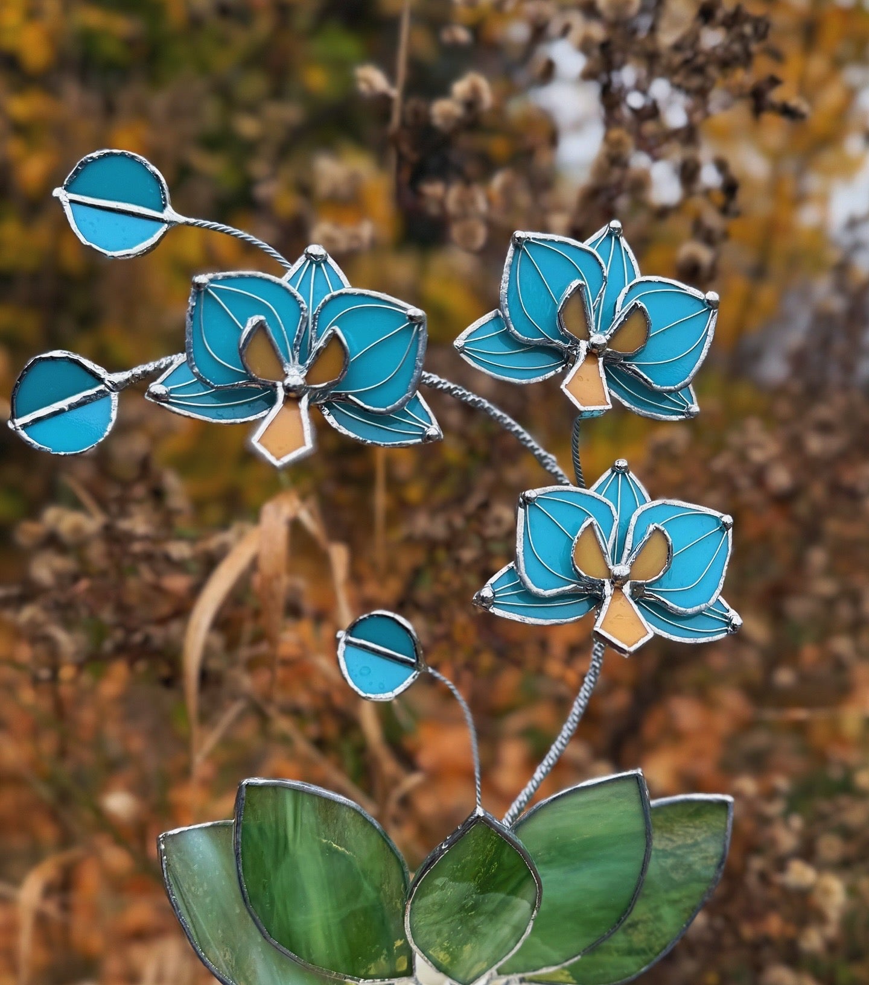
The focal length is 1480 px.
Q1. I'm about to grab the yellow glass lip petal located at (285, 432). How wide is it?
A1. My estimate is 17mm.

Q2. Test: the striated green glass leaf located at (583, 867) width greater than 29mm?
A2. yes

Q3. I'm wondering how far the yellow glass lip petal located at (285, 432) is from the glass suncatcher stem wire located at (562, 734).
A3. Close to 144mm.

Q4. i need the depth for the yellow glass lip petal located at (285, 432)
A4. Maybe 443mm.

